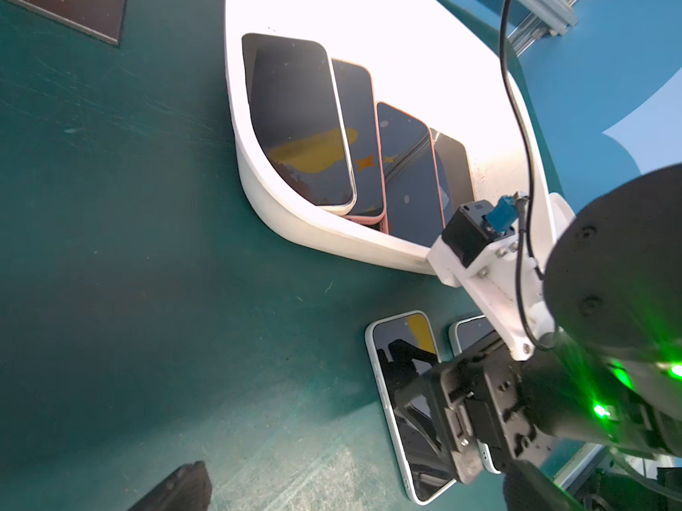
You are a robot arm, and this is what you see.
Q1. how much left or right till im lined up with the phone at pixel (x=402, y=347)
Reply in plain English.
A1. Taken left-right from the claw, the phone at pixel (x=402, y=347) is located 40 millimeters to the right.

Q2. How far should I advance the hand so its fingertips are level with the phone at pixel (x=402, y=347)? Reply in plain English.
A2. Depth-wise, along the approach, the phone at pixel (x=402, y=347) lies in front of the fingers by 165 millimeters.

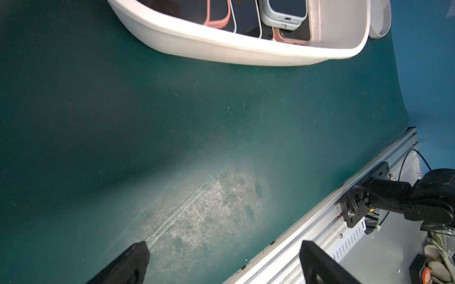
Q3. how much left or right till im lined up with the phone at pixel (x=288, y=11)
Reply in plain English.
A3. Taken left-right from the claw, the phone at pixel (x=288, y=11) is located 90 millimeters to the right.

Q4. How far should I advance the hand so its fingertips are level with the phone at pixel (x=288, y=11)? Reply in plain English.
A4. Depth-wise, along the approach, the phone at pixel (x=288, y=11) lies in front of the fingers by 222 millimeters.

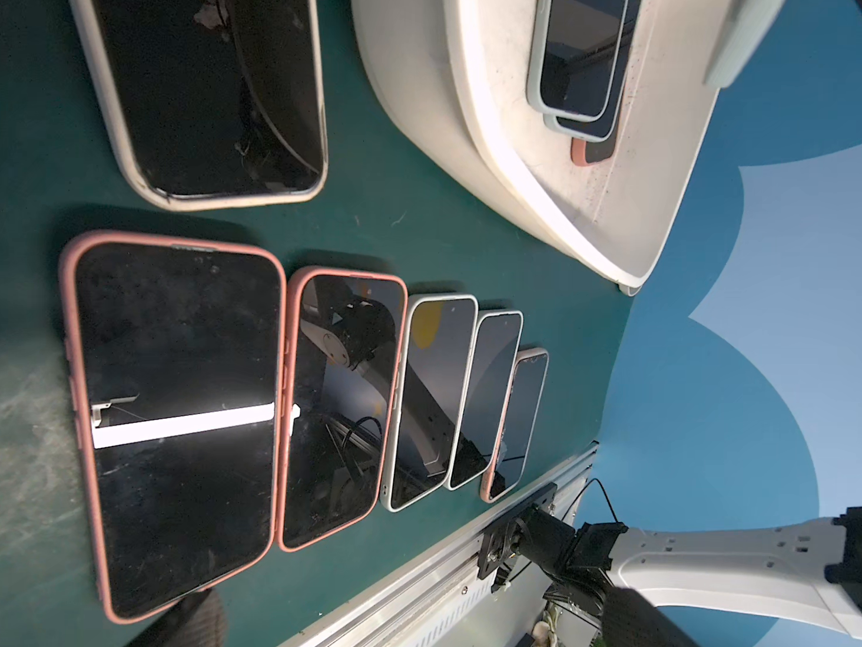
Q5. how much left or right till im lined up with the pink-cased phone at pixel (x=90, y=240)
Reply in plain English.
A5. Taken left-right from the claw, the pink-cased phone at pixel (x=90, y=240) is located 99 millimeters to the left.

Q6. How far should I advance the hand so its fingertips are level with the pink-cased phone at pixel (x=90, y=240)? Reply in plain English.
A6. Depth-wise, along the approach, the pink-cased phone at pixel (x=90, y=240) lies in front of the fingers by 63 millimeters.

